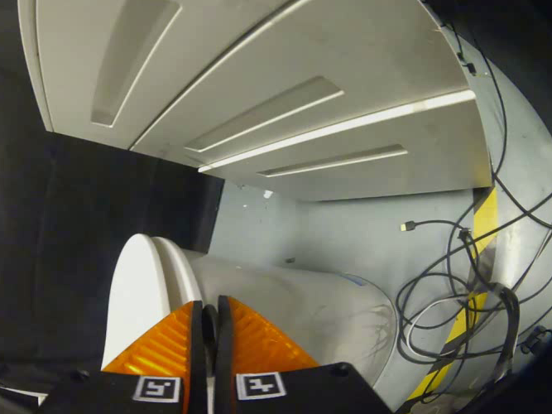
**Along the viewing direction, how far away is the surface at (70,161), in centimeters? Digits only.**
64.2

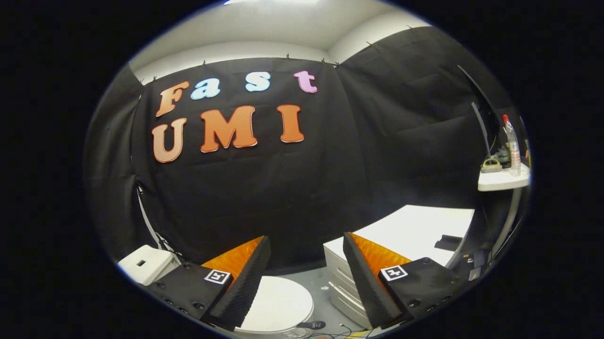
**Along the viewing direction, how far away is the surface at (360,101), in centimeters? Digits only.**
119.9

